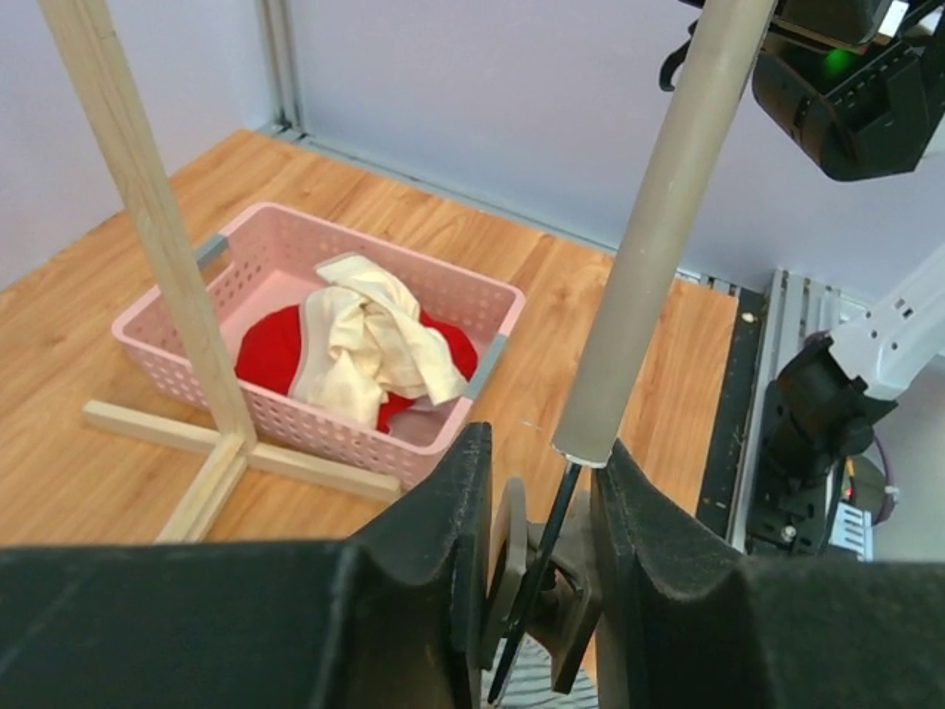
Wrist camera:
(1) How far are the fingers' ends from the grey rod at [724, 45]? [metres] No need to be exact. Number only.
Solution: 0.09
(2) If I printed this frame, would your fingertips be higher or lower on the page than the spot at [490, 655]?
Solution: higher
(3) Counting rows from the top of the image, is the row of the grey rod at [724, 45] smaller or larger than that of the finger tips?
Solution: smaller
